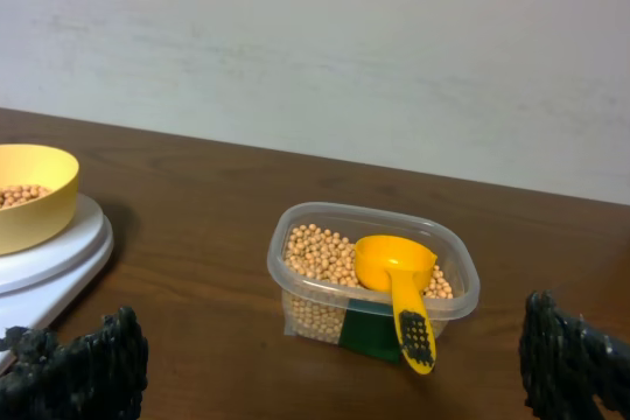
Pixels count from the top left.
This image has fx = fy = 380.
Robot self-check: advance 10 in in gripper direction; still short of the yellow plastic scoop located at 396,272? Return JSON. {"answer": false}
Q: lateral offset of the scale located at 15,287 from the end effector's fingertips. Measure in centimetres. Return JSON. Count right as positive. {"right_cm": -22.0}
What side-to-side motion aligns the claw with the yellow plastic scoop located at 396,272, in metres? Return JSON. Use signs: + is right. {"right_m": 0.051}
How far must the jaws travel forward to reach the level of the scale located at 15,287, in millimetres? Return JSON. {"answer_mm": 146}
